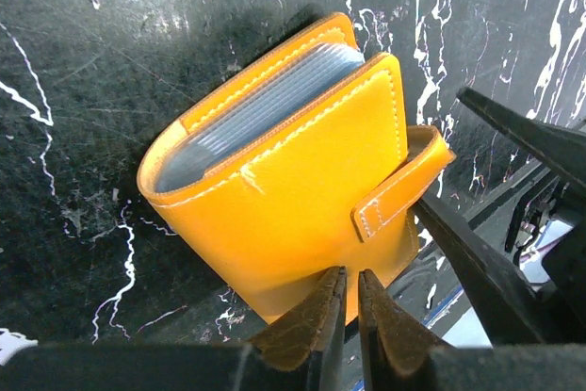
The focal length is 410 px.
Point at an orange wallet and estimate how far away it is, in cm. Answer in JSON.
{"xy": [291, 208], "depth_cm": 11.2}
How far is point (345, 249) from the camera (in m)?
0.142
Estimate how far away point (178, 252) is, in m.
0.126
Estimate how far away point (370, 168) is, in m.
0.125
